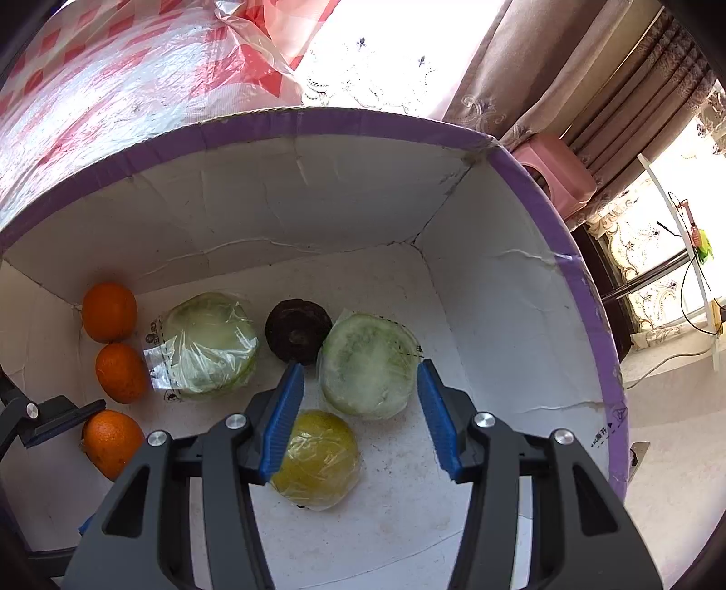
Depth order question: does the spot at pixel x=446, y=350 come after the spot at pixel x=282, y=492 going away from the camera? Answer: Yes
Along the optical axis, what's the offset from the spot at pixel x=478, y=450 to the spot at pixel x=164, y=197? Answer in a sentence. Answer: The gap is 1.4 inches.
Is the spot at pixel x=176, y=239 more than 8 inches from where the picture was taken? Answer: No
